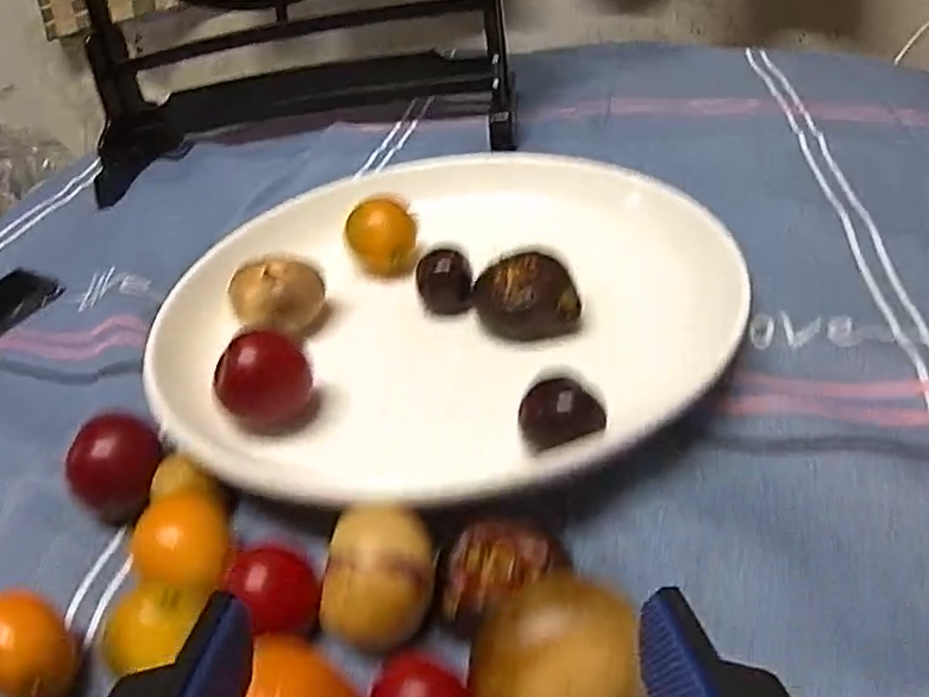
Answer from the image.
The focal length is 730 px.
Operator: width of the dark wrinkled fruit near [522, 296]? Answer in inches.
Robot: 1.7 inches
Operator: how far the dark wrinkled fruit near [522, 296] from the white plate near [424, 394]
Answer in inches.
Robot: 2.2 inches
